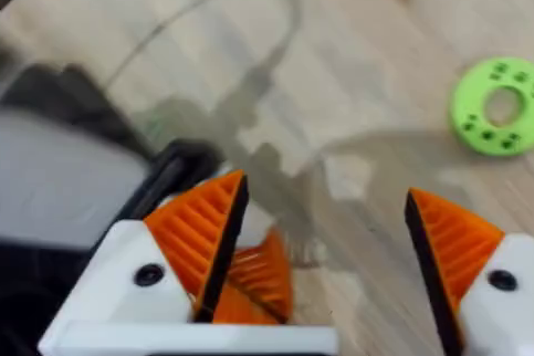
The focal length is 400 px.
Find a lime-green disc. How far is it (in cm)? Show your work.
Pixel: (505, 72)
Edge pixels: (504, 58), (504, 155)
Apparent span = 155 - 58 = 97 px
True span ≈ 8.6 cm
Depth = focal length × true span / apparent span = 400 × 8.6 / 97 = 35.5 cm
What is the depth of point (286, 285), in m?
0.253
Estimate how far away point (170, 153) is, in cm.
22.9
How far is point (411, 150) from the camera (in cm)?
39.4
